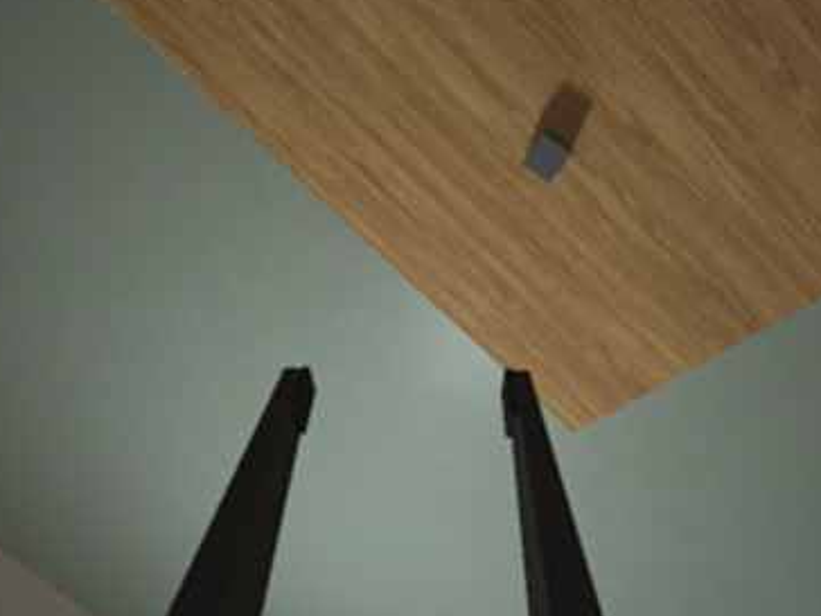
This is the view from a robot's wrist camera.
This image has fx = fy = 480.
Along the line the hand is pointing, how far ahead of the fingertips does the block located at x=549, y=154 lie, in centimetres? 27.8 cm from the fingertips.
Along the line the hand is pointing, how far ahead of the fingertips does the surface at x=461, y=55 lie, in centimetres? 34.4 cm from the fingertips.
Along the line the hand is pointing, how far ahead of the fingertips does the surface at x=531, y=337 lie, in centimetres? 26.0 cm from the fingertips.
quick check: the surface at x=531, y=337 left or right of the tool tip Right, that's it.
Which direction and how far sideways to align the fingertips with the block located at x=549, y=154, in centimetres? I'd say 9.9 cm to the right.
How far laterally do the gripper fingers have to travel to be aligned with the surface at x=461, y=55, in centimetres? Looks like 2.6 cm to the right.
